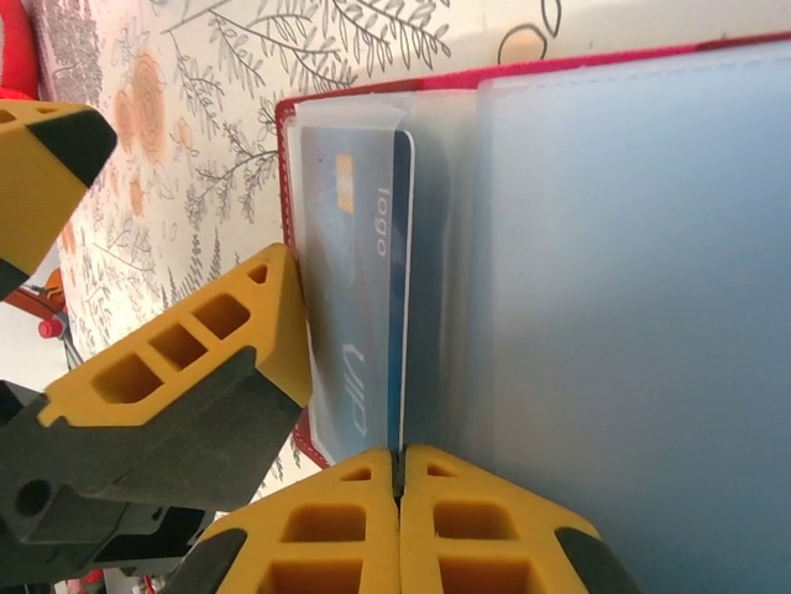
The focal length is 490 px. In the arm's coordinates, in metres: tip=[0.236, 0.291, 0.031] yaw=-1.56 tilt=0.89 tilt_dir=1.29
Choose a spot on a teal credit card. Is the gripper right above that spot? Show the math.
Teal credit card: pixel (359, 178)
Going straight down, the gripper lands at: (452, 447)
Gap right in the picture ≈ -0.019 m
Gap up in the picture ≈ 0.055 m
Picture right, in the arm's axes = (cos(yaw), sin(yaw)) = (cos(-1.56), sin(-1.56)) = (0.011, -1.000)
Picture up, in the arm's axes = (-sin(yaw), cos(yaw)) = (1.000, 0.011)
Move = gap right × picture right + gap up × picture up = -0.019 × (0.011, -1.000) + 0.055 × (1.000, 0.011) = (0.055, 0.020) m
Goal = tip + move = (0.236, 0.291) + (0.055, 0.020) = (0.291, 0.311) m
Distance to move = √(0.055² + 0.020²) = 0.059 m
Lined up (within 0.02 m)? 0.059 ≥ 0.02, so no
